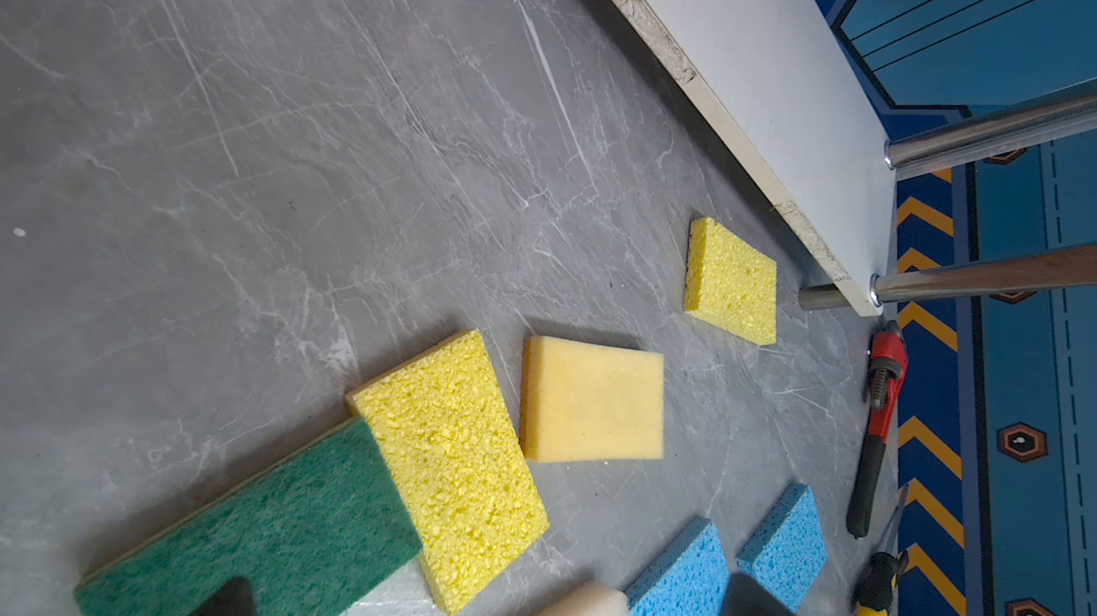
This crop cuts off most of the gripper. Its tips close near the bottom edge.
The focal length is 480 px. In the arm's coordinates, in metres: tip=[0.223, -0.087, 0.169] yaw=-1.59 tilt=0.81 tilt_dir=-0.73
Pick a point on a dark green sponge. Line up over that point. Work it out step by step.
Dark green sponge: at (310, 529)
Spot straight below the gripper: (312, 488)
Offset right in the picture ≈ -0.001 m
Offset up in the picture ≈ -0.016 m
Picture right, in the arm's axes = (cos(yaw), sin(yaw)) = (cos(-1.59), sin(-1.59)) = (-0.019, -1.000)
Picture up, in the arm's axes = (-sin(yaw), cos(yaw)) = (1.000, -0.019)
Move = offset right × picture right + offset up × picture up = -0.001 × (-0.019, -1.000) + (-0.016) × (1.000, -0.019) = (-0.016, 0.001) m
Target = tip + move = (0.223, -0.087) + (-0.016, 0.001) = (0.207, -0.086) m
Length of the move = √((-0.016)² + 0.001²) = 0.016 m
Lined up already (within 0.02 m)? 0.016 < 0.02, so yes
